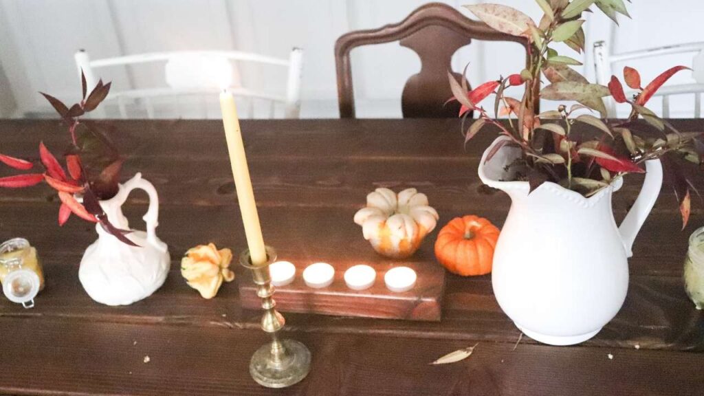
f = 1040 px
Measured across, the brass candlestick holder @ (277, 351) comes to 6 cm.
Measured across, the white ceramic pitcher @ (563, 252) comes to 17 cm.
Measured across, the orange pumpkin @ (467, 245) comes to 8 cm.
